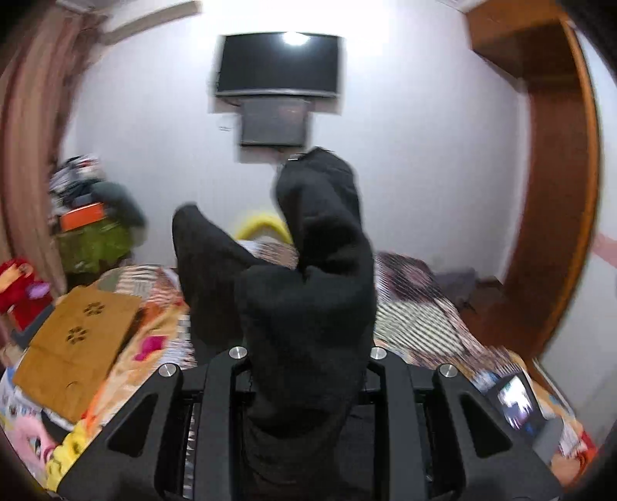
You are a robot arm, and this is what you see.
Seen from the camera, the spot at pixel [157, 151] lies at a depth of 117 centimeters.
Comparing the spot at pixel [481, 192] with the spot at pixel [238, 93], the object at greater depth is the spot at pixel [481, 192].
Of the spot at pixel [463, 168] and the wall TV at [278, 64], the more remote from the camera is the spot at pixel [463, 168].
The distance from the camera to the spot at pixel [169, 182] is 126 centimeters.
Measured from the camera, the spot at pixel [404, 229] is 150 centimeters away.
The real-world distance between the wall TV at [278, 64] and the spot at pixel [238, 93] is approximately 28 centimeters.
